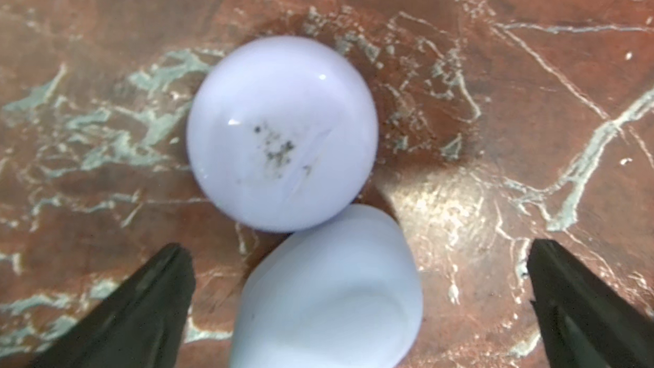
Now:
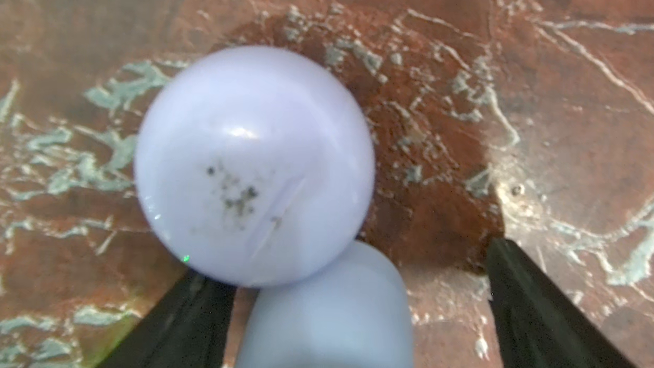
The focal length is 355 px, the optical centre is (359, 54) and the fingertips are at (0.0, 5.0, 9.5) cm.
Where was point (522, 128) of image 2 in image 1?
[482, 105]
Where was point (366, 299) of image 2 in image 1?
[378, 239]
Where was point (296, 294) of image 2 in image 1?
[318, 237]
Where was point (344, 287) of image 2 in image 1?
[356, 231]
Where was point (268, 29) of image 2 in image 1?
[291, 24]
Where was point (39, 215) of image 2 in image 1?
[69, 191]
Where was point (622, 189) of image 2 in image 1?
[554, 151]
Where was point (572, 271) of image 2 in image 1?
[521, 221]
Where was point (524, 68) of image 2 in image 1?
[483, 58]
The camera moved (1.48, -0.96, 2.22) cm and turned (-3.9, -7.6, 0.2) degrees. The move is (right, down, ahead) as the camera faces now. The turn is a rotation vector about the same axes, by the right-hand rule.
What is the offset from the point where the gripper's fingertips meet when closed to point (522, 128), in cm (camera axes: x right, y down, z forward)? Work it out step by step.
In image 1: (482, 105)
Lens distortion: small
Corrected for the turn = (482, 105) rotated by (3.9, 7.6, -0.2) degrees = (537, 82)
Parallax in y = 82 - 128 = -46 px
Pixels from centre = 82 - 54 = 28 px
Depth = (focal length * move down - pixels from centre * move ahead) / parallax = (355 * (-0.96) - 28 * 2.22) / (-46) = (-340.8 - 62.16) / (-46) = -402.96 / (-46) = 8.8 cm
Right of the camera = (x - centre x) * depth / focal length = (522 - 359) * 8.8 / 355 = 4.0 cm
Down from the camera = (y - centre y) * depth / focal length = (128 - 54) * 8.8 / 355 = 1.8 cm
From the fingertips = (right, down, depth) - fingertips = (4.0, 1.8, 8.8) - (0.0, 5.0, 9.5) = (4.0, -3.2, -0.7) cm
Would the fingertips close on that exact spot? no
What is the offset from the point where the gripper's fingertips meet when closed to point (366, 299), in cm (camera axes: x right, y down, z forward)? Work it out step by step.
In image 1: (378, 239)
Lens distortion: small
Corrected for the turn = (378, 239) rotated by (3.9, 7.6, -0.2) degrees = (425, 212)
Parallax in y = 212 - 299 = -87 px
Pixels from centre = 212 - 54 = 158 px
Depth = (focal length * move down - pixels from centre * move ahead) / parallax = (355 * (-0.96) - 158 * 2.22) / (-87) = (-340.8 - 350.76) / (-87) = -691.56 / (-87) = 7.9 cm
Right of the camera ≈ 0.2 cm
Down from the camera ≈ 5.1 cm
From the fingertips = (right, down, depth) - fingertips = (0.2, 5.1, 7.9) - (0.0, 5.0, 9.5) = (0.2, 0.1, -1.6) cm
Would the fingertips close on that exact spot? yes
